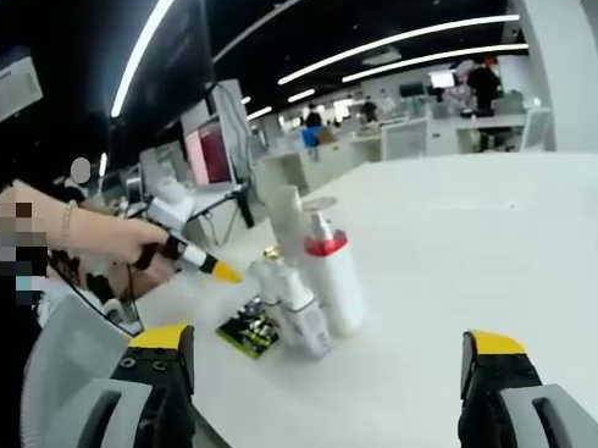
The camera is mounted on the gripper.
what depth is the small dark packet at 252,332 at
Answer:
0.34 m
what depth is pixel 446,39 at
Answer:
3.66 m
what depth is pixel 231,254 at
Answer:
0.65 m
what depth is pixel 515,255 at
Answer:
0.28 m
what depth is pixel 264,3 at
Answer:
2.35 m
